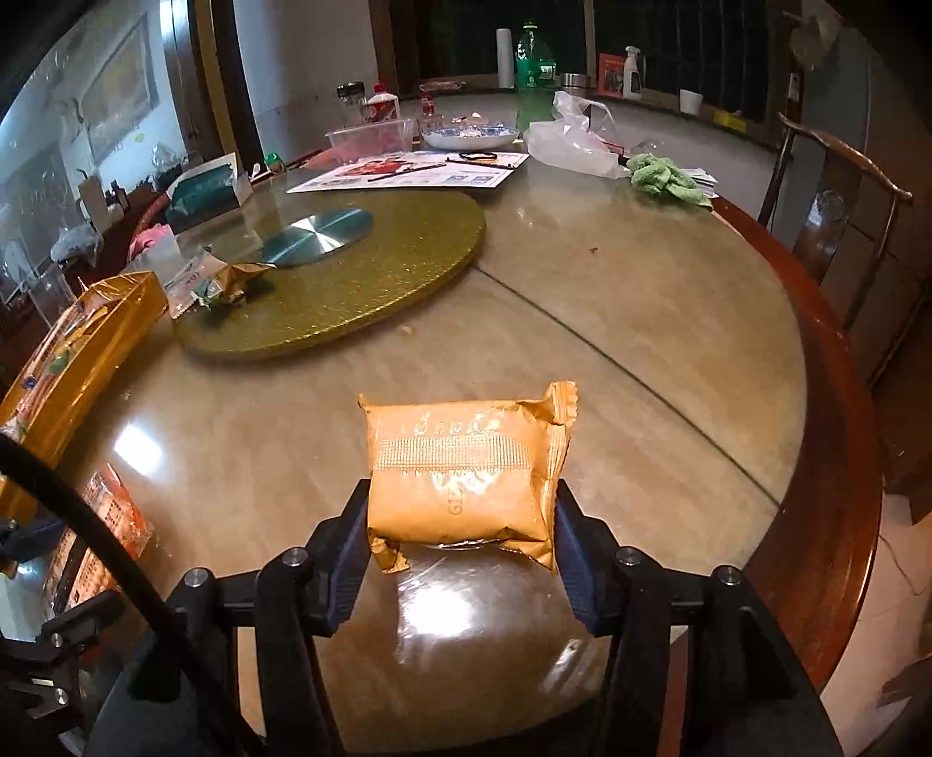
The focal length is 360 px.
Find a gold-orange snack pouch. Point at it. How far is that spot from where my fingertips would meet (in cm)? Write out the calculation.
Where the fingertips would meet: at (464, 492), depth ~ 12.9 cm
Gold-orange snack pouch: at (466, 466), depth ~ 10.3 cm
Forward = object depth - fingertip depth = 10.3 - 12.9 = -2.6 cm
Right of the fingertips ~ 0.0 cm
Down from the fingertips ~ -1.5 cm
Total distance = sqrt(forward**2 + right**2 + down**2) = sqrt((-2.6)**2 + 0.0**2 + (-1.5)**2) = 3.0 cm
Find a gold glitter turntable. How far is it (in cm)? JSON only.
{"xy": [373, 280], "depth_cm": 24.7}
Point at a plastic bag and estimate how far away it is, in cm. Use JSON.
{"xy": [574, 140], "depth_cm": 35.6}
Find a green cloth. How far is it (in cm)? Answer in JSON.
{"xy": [664, 178], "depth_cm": 34.4}
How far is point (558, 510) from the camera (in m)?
0.098
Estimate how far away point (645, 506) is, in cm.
14.3
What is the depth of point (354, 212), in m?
0.327
